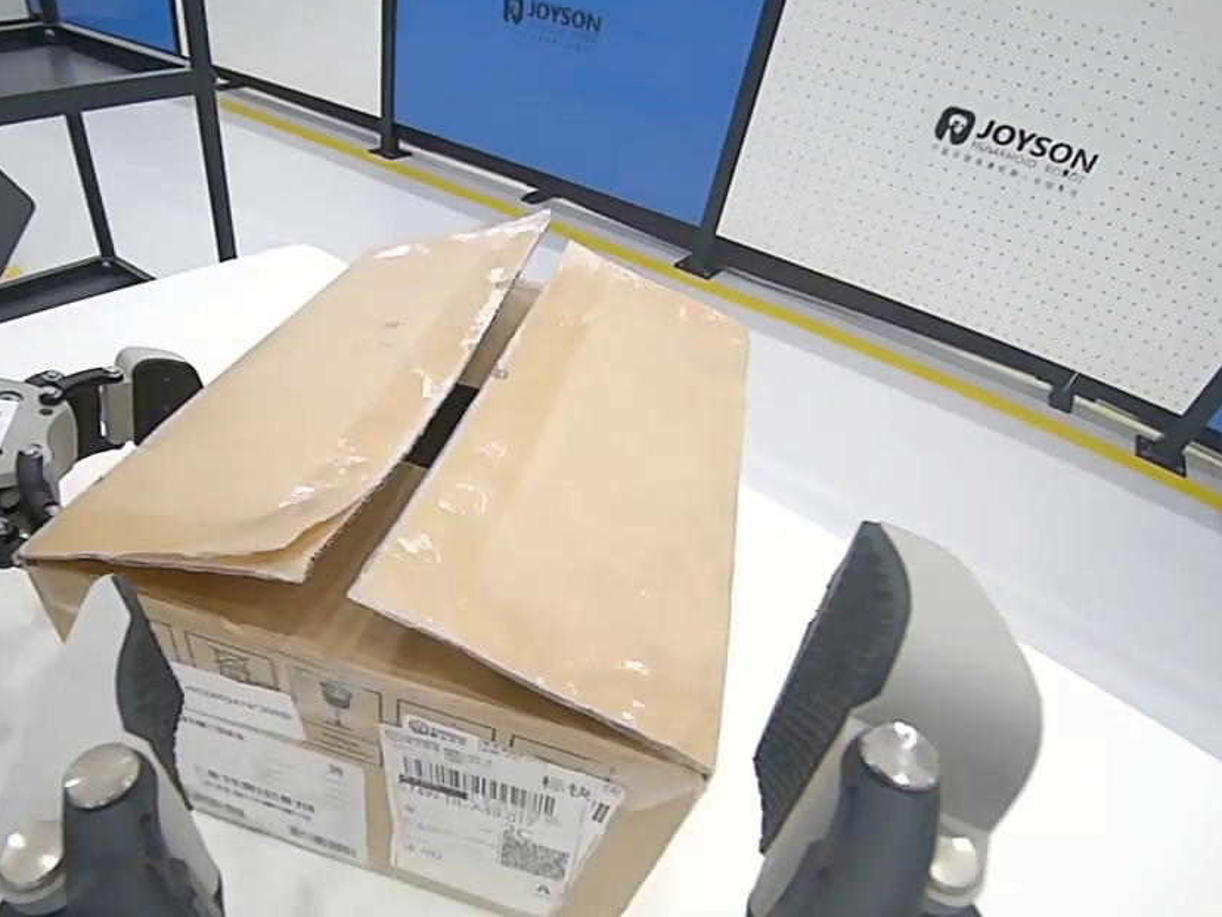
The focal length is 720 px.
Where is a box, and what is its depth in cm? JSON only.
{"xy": [430, 554], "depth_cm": 23.0}
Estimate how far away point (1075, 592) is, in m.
1.46
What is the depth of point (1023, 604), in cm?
140.4
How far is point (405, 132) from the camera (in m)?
2.91
